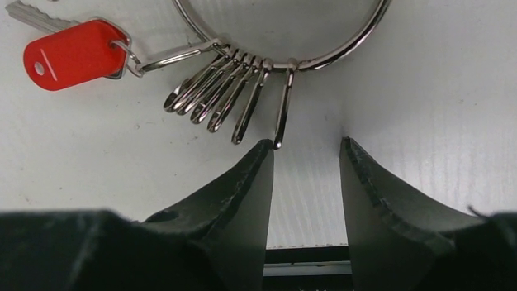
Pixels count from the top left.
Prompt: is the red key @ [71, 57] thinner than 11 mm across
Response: no

